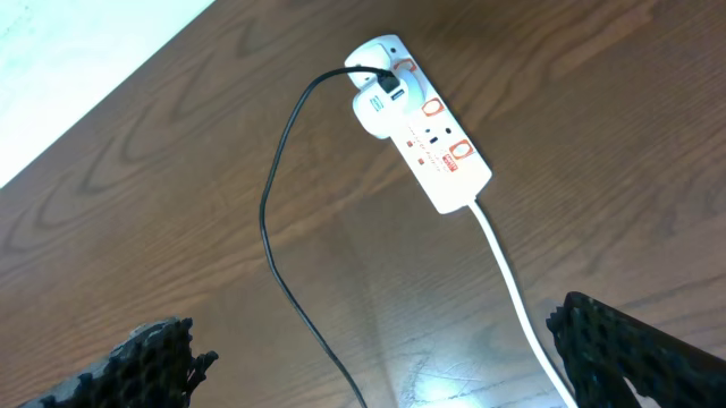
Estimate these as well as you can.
What's the distance between the gripper's fingertips and the black plug @ [390, 83]? A rough figure will do. Tell me briefly. Answer: 30 centimetres in a straight line.
Give me the fingertip distance to the socket @ [425, 129]. A rough figure will do. Tell me briefly. Answer: Something like 31 centimetres.
